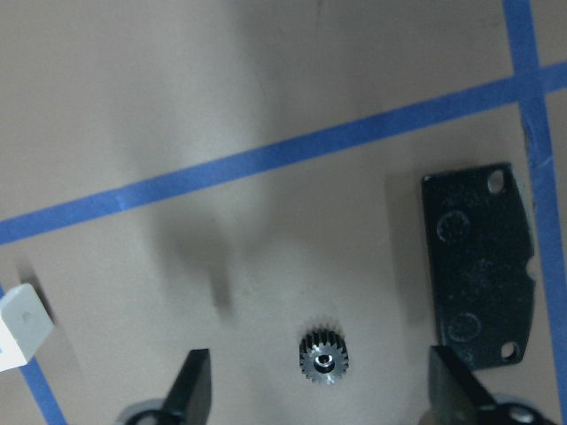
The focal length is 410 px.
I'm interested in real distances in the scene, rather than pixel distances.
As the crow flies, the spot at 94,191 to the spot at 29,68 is 0.053 m.
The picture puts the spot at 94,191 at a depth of 0.172 m.
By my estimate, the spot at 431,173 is 0.169 m from the camera.
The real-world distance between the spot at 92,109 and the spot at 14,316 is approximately 0.089 m.
